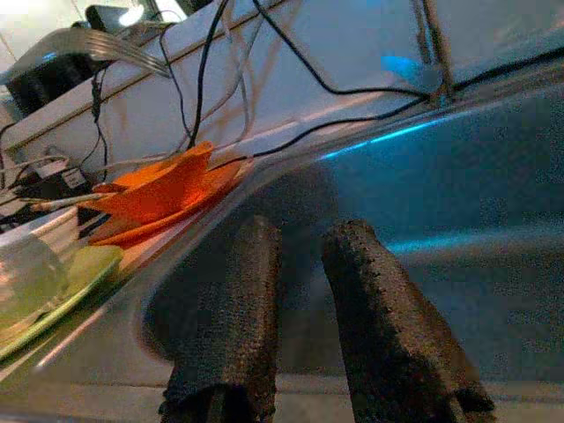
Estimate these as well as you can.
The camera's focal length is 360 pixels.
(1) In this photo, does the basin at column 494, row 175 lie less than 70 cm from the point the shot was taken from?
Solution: Yes.
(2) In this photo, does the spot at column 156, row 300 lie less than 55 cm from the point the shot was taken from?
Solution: Yes.
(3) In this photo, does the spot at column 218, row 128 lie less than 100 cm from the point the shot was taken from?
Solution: Yes.
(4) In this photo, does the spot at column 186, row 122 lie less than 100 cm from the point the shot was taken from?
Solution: Yes.
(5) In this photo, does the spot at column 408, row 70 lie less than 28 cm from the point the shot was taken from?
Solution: No.
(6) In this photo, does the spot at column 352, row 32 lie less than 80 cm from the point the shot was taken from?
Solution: Yes.
